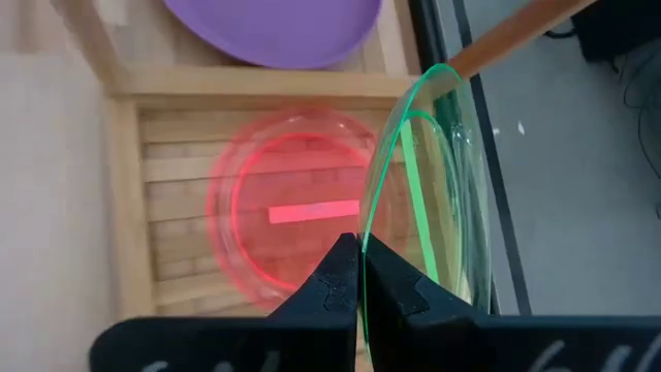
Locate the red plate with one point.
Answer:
(294,211)

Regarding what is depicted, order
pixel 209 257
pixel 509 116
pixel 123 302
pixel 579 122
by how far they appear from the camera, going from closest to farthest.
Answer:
pixel 123 302 → pixel 209 257 → pixel 509 116 → pixel 579 122

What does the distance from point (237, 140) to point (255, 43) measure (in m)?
0.080

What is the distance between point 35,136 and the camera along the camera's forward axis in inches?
8.06

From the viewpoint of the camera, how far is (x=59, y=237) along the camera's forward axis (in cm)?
20.2

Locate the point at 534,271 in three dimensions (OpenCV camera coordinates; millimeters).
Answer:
(919, 373, 1492)

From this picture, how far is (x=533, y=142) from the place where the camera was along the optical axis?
1622 mm

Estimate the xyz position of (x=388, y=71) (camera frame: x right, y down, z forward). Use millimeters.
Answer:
(56, -110, 317)

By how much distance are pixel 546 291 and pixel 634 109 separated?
1.383 metres

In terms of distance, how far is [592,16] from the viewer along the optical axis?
1.818 meters

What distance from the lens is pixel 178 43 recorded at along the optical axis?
24.6 cm

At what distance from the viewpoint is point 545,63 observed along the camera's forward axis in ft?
5.743

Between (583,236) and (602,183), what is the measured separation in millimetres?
359

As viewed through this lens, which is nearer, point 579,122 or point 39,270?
point 39,270

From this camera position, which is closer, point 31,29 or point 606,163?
point 31,29

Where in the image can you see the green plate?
(439, 186)

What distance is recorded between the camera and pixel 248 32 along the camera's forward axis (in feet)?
0.871

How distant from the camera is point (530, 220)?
1530 millimetres

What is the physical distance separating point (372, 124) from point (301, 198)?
0.095 m
